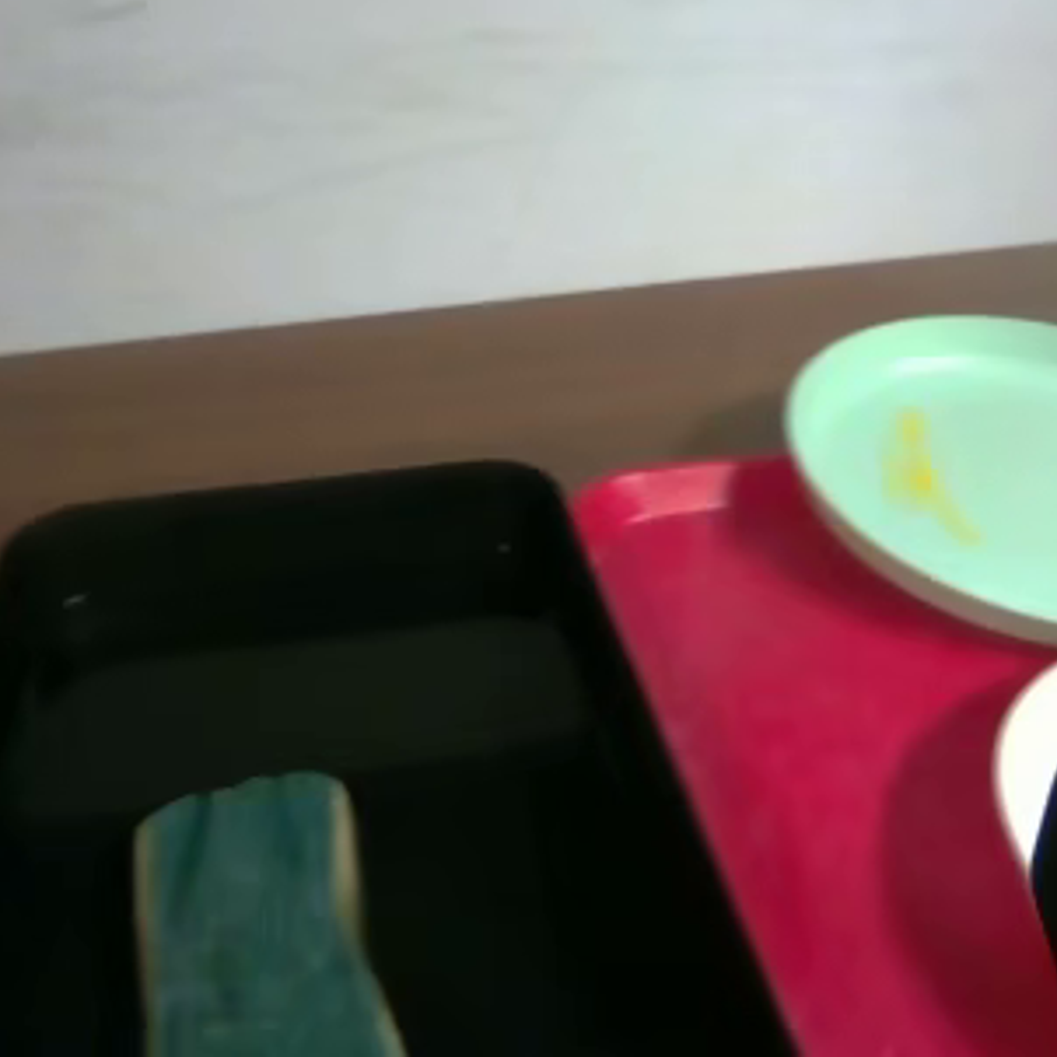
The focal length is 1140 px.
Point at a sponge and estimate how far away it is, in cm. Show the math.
Pixel: (267, 915)
Edge pixels: (138, 931), (361, 912)
Size in pixels = sqrt((361 - 138)^2 + (931 - 912)^2) = 224 px
Actual size: about 5.1 cm
Depth = focal length * actual size / size in pixels = 1140 * 5.1 / 224 = 26.0 cm
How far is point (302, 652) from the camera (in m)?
0.38
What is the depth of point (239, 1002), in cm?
23.7
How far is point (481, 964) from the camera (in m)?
0.27
